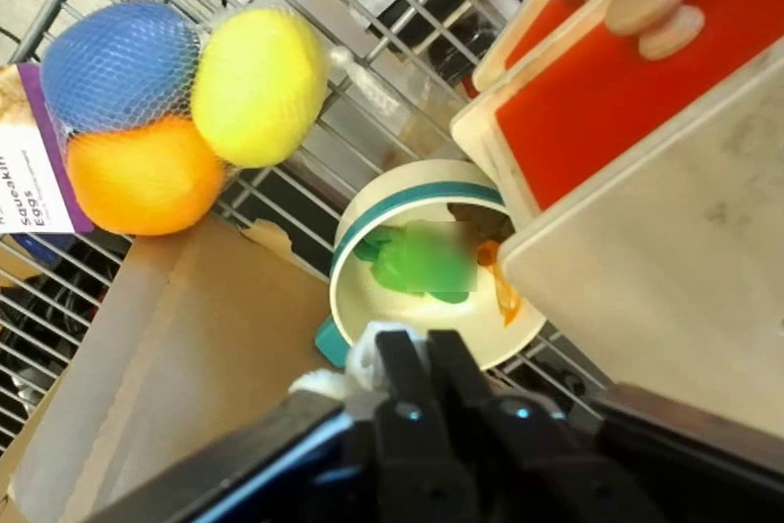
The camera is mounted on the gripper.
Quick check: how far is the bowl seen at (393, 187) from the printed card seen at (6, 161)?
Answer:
22.4 centimeters
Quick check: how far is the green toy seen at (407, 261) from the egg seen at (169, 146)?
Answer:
15.0 centimeters
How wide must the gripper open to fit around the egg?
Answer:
8.3 centimeters
